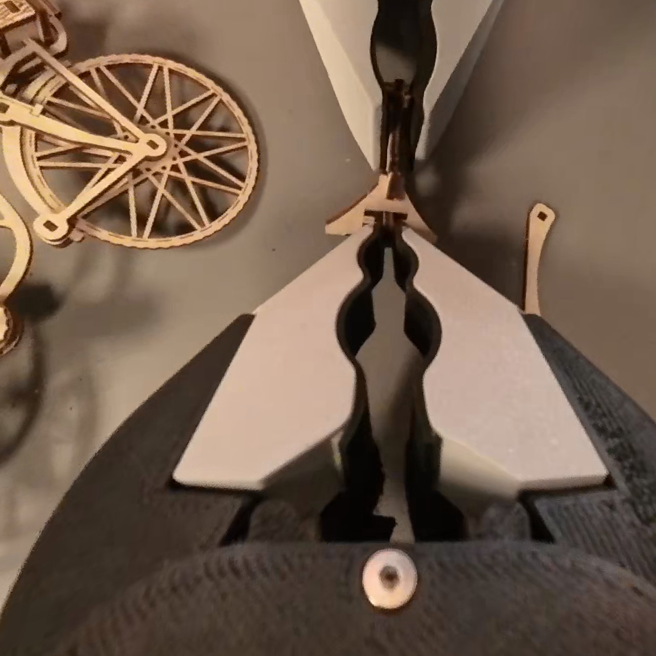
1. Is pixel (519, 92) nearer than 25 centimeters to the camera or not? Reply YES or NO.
YES.
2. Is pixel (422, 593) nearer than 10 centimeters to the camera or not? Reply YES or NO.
YES.
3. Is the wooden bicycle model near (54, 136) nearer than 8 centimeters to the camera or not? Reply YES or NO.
NO.
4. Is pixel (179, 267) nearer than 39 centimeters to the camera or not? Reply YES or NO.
YES.
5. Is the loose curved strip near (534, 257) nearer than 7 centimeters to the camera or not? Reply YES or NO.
NO.
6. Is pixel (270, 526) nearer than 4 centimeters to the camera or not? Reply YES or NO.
NO.
